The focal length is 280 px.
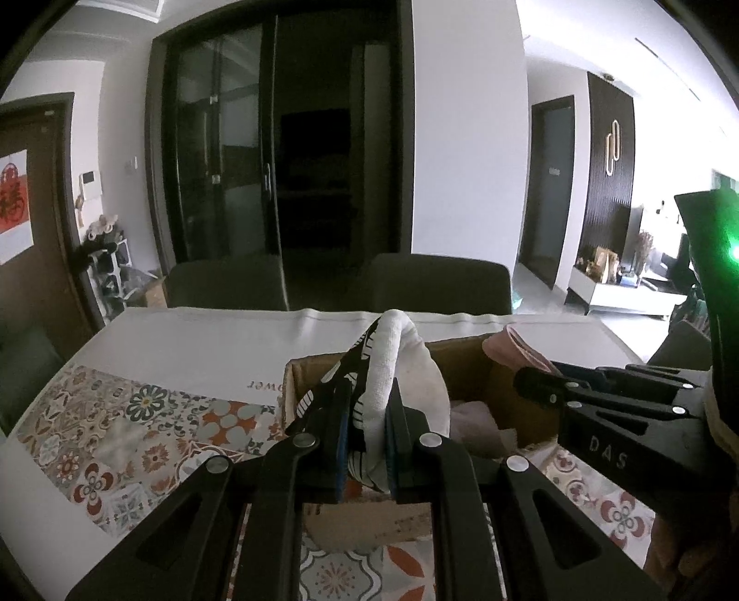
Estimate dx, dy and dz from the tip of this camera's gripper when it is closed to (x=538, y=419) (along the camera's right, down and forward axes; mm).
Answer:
(168, 67, 97)

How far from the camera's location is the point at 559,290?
2430 mm

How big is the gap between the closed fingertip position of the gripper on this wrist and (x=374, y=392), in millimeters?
30

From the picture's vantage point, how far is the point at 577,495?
0.766ft

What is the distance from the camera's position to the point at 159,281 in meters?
1.504

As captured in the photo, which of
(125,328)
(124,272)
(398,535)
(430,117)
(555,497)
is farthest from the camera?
(124,272)

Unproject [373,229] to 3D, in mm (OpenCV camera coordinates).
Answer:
(41, -479, 1550)

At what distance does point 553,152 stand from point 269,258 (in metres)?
3.321

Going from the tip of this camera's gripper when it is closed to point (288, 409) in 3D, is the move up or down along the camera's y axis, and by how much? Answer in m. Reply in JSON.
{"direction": "down", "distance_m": 0.041}

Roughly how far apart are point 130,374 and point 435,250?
1379mm

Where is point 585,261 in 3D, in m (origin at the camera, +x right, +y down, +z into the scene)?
(2.007, -0.487, 1.992)

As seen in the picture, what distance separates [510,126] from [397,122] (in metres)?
0.578

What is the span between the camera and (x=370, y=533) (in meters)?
0.184

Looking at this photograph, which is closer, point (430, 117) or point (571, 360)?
point (571, 360)

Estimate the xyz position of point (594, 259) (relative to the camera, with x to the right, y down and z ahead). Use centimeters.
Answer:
(209.2, -50.5, 194.3)

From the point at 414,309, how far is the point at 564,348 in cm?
36.9

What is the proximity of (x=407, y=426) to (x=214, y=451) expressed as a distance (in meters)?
0.356

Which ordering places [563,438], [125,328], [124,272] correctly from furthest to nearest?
[124,272] > [125,328] > [563,438]

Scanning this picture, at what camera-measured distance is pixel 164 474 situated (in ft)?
0.881

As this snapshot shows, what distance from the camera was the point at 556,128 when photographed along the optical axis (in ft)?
6.874

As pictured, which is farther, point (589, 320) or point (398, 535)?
point (589, 320)

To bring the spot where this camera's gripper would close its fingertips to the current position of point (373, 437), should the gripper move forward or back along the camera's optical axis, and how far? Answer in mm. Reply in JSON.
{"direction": "back", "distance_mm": 38}

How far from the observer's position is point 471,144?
1.129 metres

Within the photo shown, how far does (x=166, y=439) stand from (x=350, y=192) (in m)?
1.456

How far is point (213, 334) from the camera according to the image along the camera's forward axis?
1.874ft

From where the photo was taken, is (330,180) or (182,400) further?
(330,180)

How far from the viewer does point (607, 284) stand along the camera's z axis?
5.825 feet
